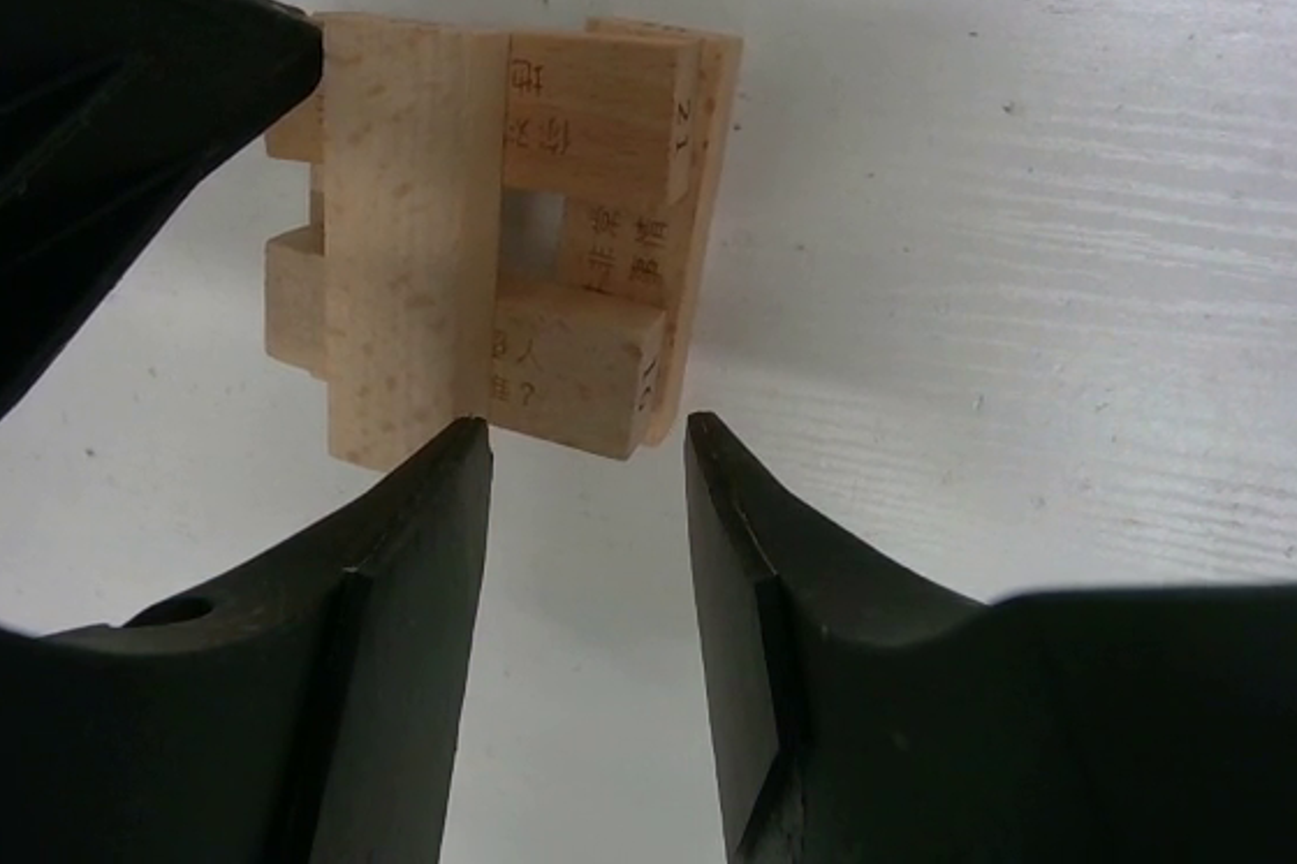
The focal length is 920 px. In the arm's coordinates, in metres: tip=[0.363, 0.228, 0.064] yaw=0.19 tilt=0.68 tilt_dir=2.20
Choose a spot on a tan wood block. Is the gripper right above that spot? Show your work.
Tan wood block: at (638, 251)
Going straight down, the gripper lands at: (602, 416)
Gap right in the image ≈ 0.002 m
Gap up in the image ≈ 0.026 m
Image right, in the arm's axes = (cos(yaw), sin(yaw)) = (cos(0.19), sin(0.19)) = (0.982, 0.189)
Image up, in the arm's axes = (-sin(yaw), cos(yaw)) = (-0.189, 0.982)
Move = gap right · image right + gap up · image up = 0.002 · (0.982, 0.189) + 0.026 · (-0.189, 0.982) = (-0.003, 0.026) m
Goal = tip + move = (0.363, 0.228) + (-0.003, 0.026) = (0.360, 0.254) m
Length of the move = √((-0.003)² + 0.026²) = 0.026 m
Lined up (within 0.02 m)? 0.026 ≥ 0.02, so no
